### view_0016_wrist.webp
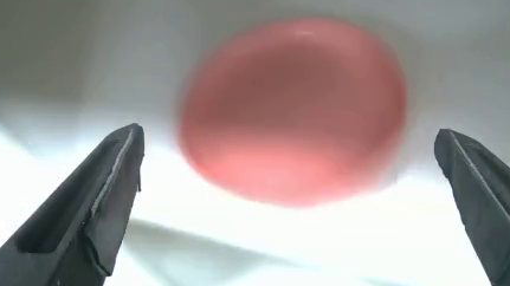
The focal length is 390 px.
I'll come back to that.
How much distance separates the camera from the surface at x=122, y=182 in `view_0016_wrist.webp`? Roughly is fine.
0.11 m
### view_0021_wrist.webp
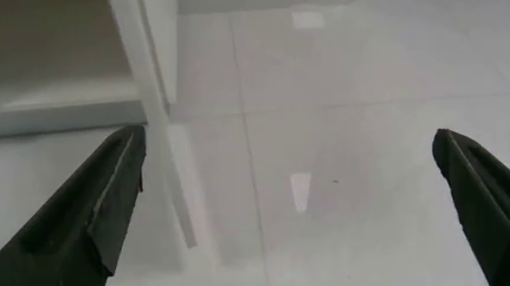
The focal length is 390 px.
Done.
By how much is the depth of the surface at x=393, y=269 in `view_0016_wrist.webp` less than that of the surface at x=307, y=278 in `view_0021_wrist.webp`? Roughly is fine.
0.48 m
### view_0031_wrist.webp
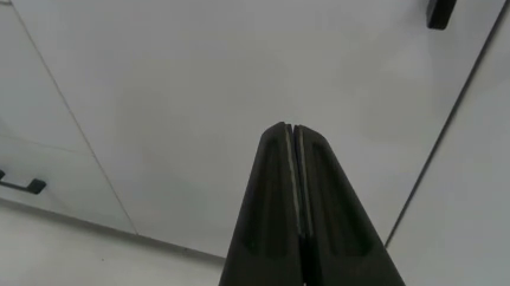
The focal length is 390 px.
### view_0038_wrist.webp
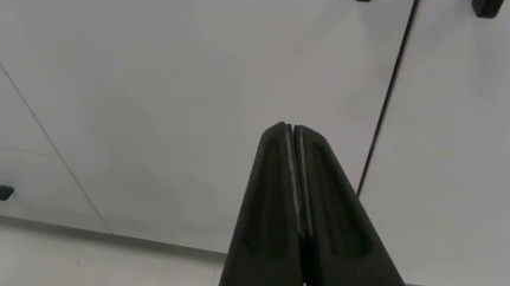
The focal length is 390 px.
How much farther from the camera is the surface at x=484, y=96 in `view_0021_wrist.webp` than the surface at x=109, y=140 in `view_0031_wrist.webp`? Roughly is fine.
0.54 m
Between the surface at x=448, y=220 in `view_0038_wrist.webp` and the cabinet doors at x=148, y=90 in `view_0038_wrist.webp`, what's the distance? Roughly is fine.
0.44 m
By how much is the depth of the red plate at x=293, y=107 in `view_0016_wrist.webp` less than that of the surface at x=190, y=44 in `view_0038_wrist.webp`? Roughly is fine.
0.06 m
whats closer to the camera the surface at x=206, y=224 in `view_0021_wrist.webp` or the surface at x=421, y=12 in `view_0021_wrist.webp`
the surface at x=206, y=224 in `view_0021_wrist.webp`
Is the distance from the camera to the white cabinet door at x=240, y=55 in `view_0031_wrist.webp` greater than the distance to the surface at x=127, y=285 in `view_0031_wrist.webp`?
no
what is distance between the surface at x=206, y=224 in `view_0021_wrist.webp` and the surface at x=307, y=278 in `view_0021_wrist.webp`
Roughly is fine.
0.23 m
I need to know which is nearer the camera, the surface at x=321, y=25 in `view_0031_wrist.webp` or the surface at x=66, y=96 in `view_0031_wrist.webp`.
the surface at x=321, y=25 in `view_0031_wrist.webp`
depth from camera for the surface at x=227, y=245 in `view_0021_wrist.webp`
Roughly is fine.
0.77 m
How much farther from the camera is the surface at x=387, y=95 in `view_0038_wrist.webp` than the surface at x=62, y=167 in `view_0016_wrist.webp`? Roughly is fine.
0.05 m
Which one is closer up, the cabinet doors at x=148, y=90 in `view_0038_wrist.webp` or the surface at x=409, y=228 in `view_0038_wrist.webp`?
the cabinet doors at x=148, y=90 in `view_0038_wrist.webp`
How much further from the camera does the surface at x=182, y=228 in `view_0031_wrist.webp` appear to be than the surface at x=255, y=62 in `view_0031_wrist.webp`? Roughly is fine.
0.30 m
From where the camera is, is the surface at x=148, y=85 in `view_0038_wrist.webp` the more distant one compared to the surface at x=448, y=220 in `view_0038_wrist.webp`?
no
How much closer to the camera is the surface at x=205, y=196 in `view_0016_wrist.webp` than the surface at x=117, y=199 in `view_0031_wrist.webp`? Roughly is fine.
0.34 m
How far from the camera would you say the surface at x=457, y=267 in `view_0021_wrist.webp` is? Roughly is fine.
0.73 m
